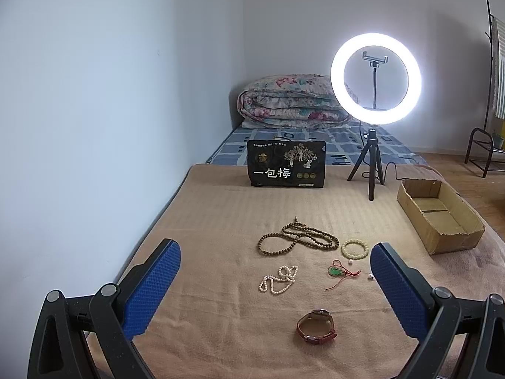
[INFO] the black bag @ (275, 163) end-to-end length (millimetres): 236
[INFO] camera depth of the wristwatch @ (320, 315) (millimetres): 308
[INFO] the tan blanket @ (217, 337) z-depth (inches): 11.3
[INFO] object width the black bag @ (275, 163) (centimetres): 14.1
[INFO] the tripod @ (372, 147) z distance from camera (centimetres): 63.3
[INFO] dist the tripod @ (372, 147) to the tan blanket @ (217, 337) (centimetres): 61.7
